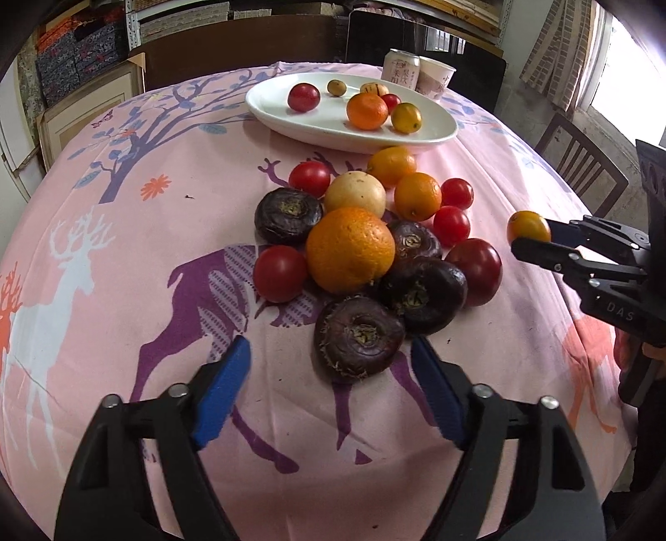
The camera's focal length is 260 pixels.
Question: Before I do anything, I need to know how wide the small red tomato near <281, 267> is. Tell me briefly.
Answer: About 0.028 meters across.

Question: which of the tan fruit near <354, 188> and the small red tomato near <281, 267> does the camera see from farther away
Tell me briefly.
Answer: Probably the tan fruit.

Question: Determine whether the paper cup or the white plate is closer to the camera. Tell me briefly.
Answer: The white plate, I think.

